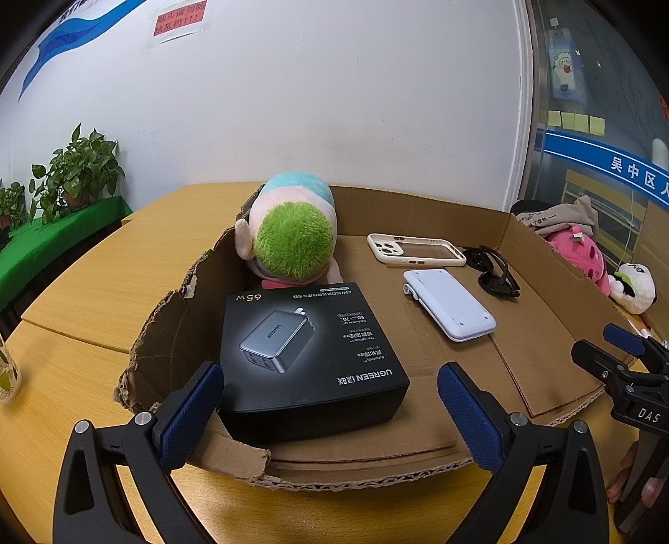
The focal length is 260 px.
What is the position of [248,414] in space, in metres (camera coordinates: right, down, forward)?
(-0.038, 0.058, 0.106)

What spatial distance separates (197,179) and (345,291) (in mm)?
900

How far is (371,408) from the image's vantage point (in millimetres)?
129

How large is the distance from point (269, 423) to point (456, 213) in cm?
41.2

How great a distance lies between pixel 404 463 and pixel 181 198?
0.796 metres

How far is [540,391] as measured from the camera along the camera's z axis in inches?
6.54

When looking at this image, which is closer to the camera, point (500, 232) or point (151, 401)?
point (151, 401)

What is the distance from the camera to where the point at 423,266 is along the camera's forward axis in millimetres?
342

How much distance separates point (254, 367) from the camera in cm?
12.5

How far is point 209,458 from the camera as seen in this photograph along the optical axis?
0.247 feet

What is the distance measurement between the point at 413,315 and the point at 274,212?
0.165 m

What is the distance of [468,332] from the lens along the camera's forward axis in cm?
20.5

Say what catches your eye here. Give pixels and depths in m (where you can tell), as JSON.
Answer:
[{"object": "white wall", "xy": [334, 92], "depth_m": 0.671}, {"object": "shallow cardboard tray", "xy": [539, 364], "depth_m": 0.194}, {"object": "yellow wood-grain bench", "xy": [92, 293]}, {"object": "black charger box", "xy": [309, 351], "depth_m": 0.138}, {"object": "red notice", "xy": [180, 18]}]

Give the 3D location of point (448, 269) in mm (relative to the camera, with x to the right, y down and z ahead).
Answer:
(170, -27, 342)

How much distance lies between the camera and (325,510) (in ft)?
0.338

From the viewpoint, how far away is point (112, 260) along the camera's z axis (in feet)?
1.016

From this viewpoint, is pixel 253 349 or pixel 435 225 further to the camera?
pixel 435 225

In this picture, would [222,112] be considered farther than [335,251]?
Yes
